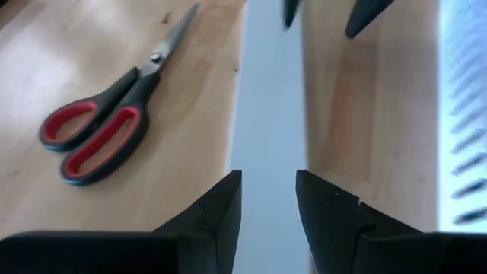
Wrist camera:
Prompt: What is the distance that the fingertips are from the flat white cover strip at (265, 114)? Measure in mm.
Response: 83 millimetres

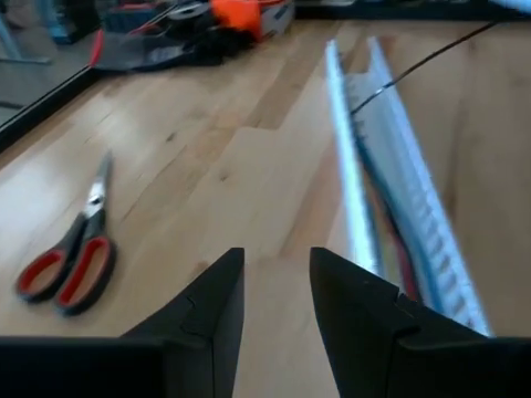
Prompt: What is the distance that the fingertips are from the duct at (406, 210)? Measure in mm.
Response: 215 millimetres

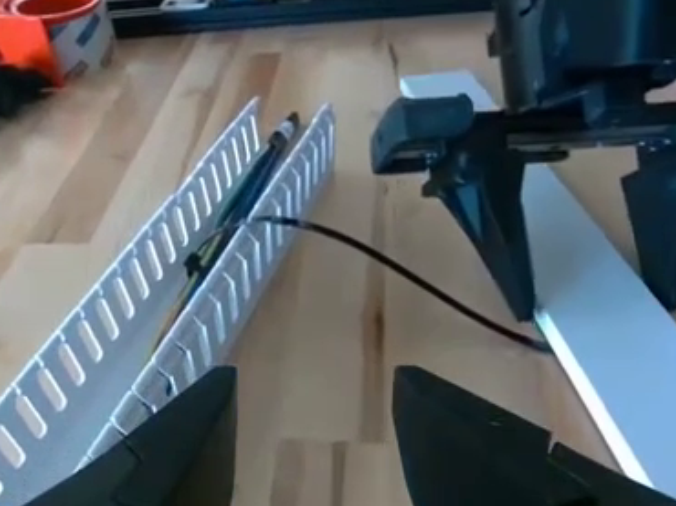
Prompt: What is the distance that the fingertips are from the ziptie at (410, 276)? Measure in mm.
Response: 204 millimetres

